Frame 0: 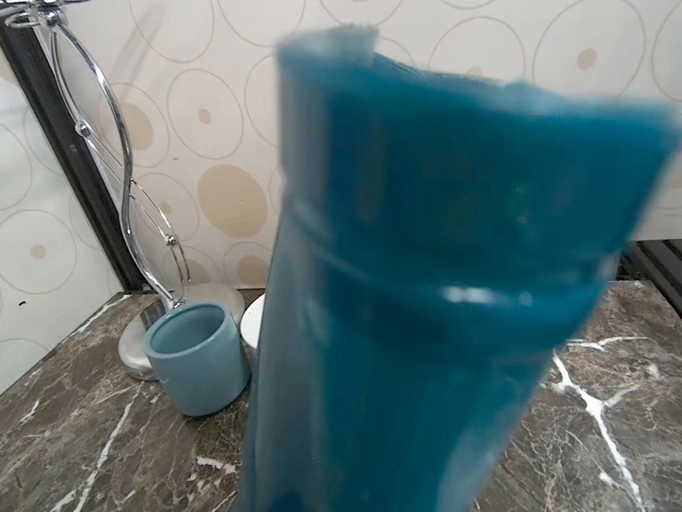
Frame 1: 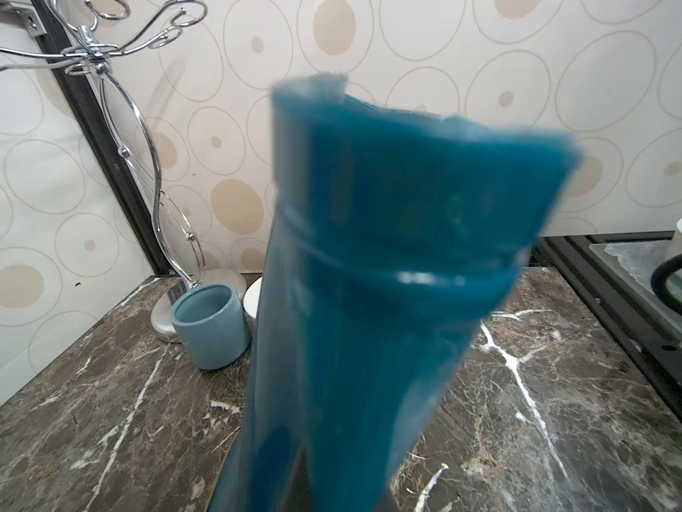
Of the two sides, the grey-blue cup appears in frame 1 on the left.
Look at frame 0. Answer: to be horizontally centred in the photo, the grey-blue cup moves right.
